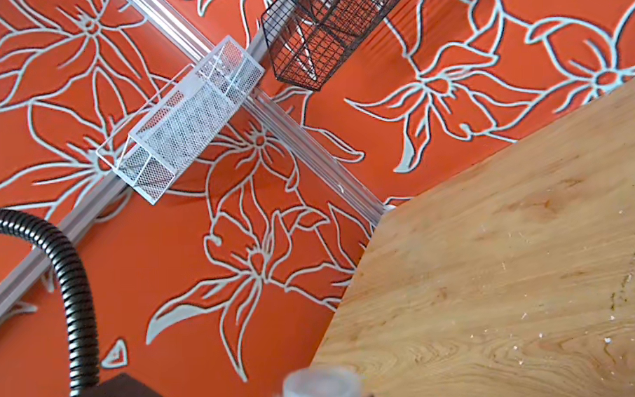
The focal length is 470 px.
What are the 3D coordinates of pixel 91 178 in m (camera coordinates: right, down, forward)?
(-0.363, -0.033, 0.762)

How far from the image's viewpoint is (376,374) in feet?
2.00

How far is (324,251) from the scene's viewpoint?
36.71 inches

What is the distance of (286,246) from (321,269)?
0.08 metres

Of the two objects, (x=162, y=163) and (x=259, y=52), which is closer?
(x=162, y=163)

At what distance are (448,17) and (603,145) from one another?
0.856ft

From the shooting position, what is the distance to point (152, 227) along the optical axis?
0.79m

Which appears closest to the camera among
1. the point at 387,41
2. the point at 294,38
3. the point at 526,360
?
the point at 526,360

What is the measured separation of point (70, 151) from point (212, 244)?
0.27m

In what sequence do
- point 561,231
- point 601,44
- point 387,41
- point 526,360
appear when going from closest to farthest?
point 526,360, point 561,231, point 601,44, point 387,41

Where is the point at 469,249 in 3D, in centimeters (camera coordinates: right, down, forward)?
(19.6, 5.9, 61.3)

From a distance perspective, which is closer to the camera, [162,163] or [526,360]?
[526,360]

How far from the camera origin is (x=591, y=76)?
1.983ft

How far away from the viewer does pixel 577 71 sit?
0.61m

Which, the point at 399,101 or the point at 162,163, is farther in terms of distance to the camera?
the point at 399,101

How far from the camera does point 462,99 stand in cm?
72.6

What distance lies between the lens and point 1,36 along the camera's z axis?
0.76 meters

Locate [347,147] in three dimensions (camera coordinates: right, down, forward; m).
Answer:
(0.061, -0.098, 0.931)

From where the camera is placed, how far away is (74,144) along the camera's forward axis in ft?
2.51

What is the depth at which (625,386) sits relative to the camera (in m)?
0.33

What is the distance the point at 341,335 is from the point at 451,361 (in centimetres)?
28.0

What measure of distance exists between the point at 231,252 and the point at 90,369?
671 mm

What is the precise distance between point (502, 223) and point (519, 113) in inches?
7.70
